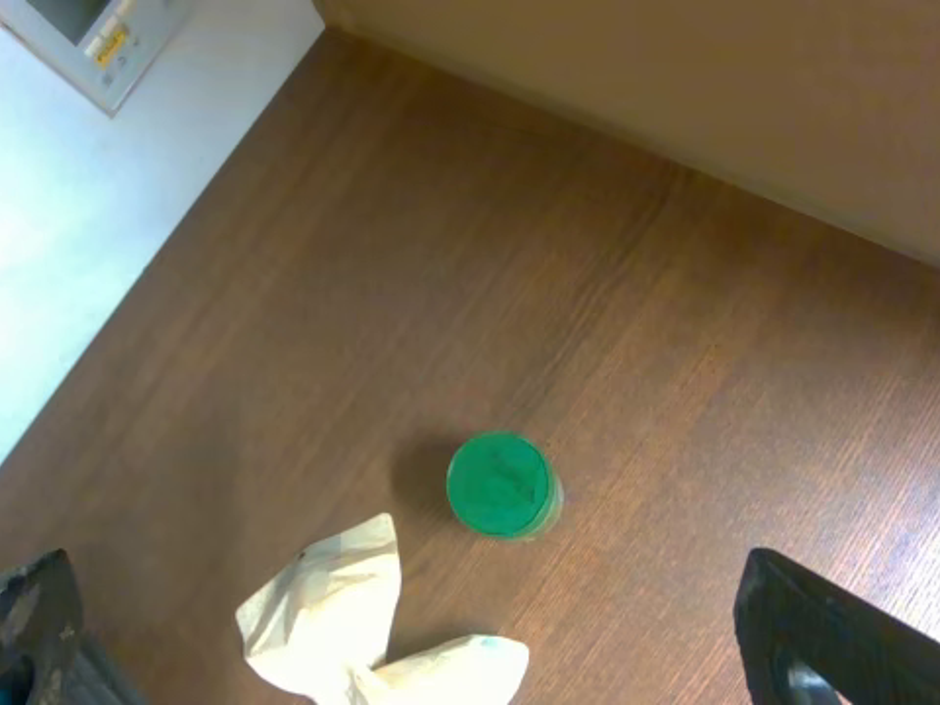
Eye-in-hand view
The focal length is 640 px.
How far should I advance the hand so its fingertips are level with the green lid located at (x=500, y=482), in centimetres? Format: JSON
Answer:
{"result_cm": 25.8}
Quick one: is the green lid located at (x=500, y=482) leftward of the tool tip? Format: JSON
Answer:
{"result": false}
